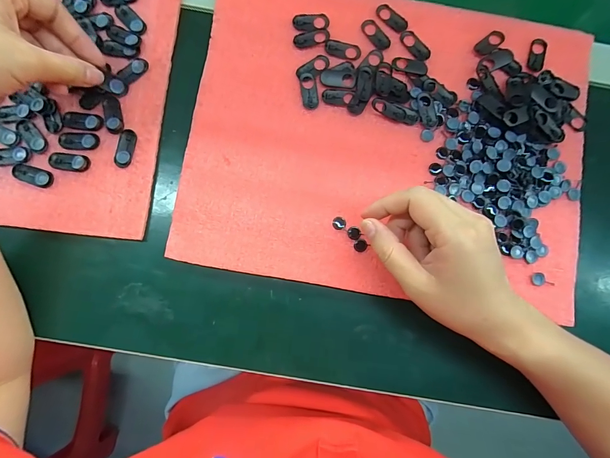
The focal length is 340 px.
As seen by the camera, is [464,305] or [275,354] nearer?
[464,305]

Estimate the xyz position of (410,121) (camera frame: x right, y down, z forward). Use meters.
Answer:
(0.091, -0.093, 0.295)

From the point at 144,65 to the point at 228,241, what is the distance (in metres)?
0.167

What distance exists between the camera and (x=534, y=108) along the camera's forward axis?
0.294 metres

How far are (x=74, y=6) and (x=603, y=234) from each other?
51.1 centimetres

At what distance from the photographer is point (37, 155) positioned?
28.1 cm

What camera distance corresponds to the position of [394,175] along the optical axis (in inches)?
11.51

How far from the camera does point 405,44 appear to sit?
12.00 inches

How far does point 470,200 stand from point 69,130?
13.41 inches

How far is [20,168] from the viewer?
0.906ft

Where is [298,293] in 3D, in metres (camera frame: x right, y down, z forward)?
(-0.005, 0.054, 0.285)

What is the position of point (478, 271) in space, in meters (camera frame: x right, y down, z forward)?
(0.110, 0.027, 0.215)

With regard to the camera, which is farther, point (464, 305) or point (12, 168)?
point (12, 168)

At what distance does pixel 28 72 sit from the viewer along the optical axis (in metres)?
0.208

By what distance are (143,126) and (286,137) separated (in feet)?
0.394

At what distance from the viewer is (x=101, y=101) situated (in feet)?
0.939

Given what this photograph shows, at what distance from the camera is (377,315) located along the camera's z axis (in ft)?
0.937

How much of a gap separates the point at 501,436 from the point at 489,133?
438mm

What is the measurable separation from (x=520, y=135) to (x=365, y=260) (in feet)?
0.573

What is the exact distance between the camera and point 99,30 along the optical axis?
0.955 feet

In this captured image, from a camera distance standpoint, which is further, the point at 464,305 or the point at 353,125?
the point at 353,125
